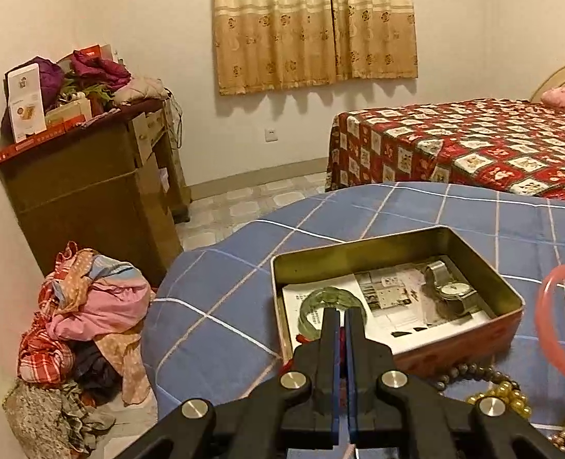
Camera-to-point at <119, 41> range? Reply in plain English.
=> 1657 millimeters from the camera.
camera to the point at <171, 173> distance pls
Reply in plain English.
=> 1831 millimeters, roughly.
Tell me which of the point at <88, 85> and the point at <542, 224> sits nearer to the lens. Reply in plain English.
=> I'd say the point at <542, 224>.
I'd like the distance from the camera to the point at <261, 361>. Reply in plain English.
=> I'd estimate 255 millimeters.
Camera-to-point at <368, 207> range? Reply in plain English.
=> It's about 468 millimeters away.
